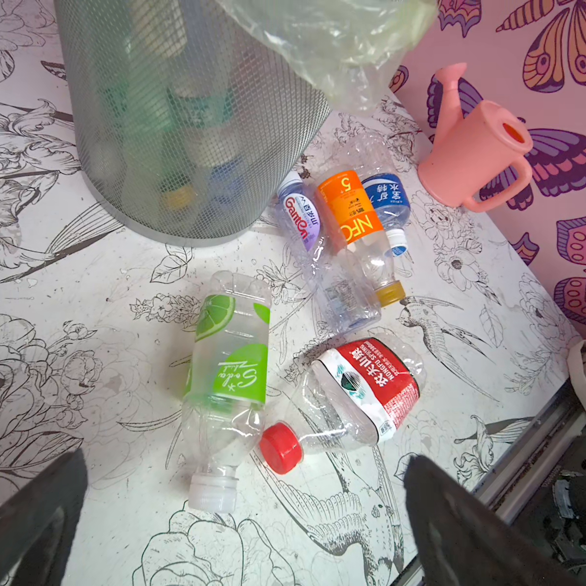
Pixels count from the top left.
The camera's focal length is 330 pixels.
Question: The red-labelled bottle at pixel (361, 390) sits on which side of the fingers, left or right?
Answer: right

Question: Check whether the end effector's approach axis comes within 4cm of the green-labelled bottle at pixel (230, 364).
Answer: no

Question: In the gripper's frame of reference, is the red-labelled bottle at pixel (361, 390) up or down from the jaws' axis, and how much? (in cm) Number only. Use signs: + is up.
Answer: -12.4

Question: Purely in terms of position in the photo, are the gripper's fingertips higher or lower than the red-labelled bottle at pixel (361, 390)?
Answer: lower

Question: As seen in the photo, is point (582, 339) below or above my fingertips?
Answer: above

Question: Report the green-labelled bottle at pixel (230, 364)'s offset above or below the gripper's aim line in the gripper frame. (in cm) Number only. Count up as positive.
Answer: -6.7

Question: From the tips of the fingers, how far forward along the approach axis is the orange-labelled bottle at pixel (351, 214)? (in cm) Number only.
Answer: 30.4

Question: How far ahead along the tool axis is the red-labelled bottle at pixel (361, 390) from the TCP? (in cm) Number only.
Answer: 16.3

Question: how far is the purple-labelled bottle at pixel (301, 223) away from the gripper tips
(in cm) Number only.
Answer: 29.0

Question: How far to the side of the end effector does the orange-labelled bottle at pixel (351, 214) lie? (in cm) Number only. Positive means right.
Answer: 11.9

